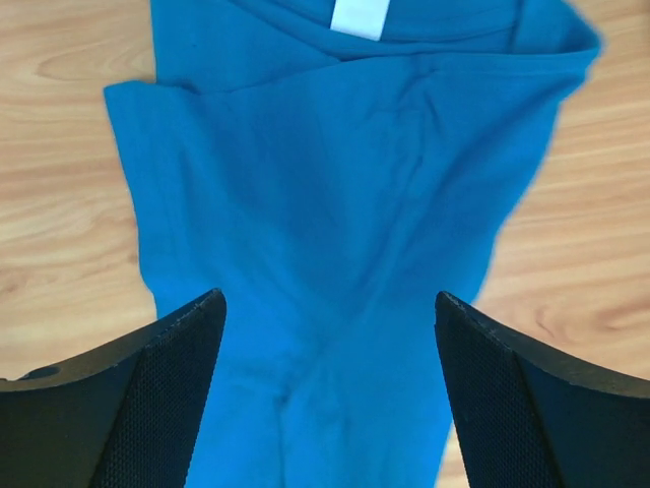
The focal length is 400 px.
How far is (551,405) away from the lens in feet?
0.226

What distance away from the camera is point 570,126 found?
0.212m

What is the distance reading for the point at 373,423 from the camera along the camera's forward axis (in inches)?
9.98

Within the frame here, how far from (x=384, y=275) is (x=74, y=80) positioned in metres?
0.189

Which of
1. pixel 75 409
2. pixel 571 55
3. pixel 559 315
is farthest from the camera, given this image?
pixel 559 315

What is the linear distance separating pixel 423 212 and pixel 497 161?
0.155 feet

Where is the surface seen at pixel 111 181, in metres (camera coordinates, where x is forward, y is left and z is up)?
(0.210, 0.118, 0.035)

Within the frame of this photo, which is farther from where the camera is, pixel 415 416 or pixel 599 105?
pixel 415 416

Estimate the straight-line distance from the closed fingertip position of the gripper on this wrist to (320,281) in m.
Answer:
0.077

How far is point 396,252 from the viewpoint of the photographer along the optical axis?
0.731ft

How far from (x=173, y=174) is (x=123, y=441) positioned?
0.523 feet

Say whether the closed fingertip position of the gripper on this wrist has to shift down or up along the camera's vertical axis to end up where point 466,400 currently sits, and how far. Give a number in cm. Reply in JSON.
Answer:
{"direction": "down", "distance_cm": 2.3}

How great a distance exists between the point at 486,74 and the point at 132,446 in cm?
21.3

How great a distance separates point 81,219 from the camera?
0.703ft

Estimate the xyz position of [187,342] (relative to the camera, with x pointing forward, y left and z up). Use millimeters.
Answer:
(107, 39, -26)

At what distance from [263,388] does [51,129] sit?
0.185m

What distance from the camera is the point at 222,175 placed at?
0.210 meters

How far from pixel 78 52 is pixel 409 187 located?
0.179 meters

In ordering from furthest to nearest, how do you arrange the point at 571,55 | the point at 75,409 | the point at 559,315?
the point at 559,315 → the point at 571,55 → the point at 75,409

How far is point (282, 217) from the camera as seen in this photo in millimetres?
216

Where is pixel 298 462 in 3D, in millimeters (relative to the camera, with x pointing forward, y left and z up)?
(261, 22, -143)

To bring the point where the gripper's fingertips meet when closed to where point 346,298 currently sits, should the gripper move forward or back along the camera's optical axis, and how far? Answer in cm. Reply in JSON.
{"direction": "forward", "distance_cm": 8.0}

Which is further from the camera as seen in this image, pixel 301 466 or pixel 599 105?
pixel 301 466

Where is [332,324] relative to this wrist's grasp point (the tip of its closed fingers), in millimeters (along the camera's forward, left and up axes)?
(84, -2, -25)

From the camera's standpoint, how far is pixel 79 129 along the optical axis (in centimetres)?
20.2

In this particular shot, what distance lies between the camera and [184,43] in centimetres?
19.2

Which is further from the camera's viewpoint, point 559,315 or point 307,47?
point 559,315
